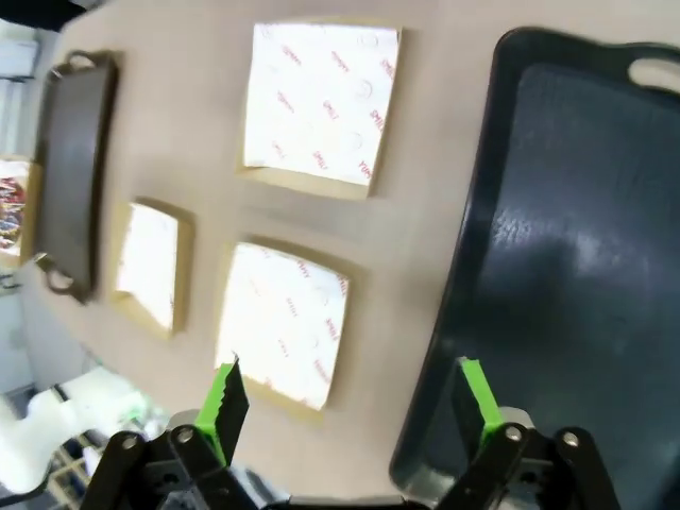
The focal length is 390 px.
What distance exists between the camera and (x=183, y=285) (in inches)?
15.78

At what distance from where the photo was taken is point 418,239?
0.29 metres

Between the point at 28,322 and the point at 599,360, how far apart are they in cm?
423.9

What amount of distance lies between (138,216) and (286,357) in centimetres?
26.1

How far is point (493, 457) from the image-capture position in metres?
0.08

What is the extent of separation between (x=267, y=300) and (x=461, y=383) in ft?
0.79

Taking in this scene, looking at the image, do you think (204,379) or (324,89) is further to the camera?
(204,379)

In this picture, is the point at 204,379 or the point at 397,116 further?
the point at 204,379

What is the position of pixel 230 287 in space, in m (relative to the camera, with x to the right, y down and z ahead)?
(-0.109, 0.022, 0.353)

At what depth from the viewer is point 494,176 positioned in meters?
0.25

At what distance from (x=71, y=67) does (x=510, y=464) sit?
0.78 metres

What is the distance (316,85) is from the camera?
11.99 inches

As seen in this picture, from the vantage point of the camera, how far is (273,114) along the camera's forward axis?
0.32 meters

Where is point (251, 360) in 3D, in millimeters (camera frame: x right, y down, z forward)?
(-91, 94, 359)

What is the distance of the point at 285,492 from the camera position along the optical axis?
1.312 feet

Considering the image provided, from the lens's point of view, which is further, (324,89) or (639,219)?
(324,89)

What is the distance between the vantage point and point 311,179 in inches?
12.68
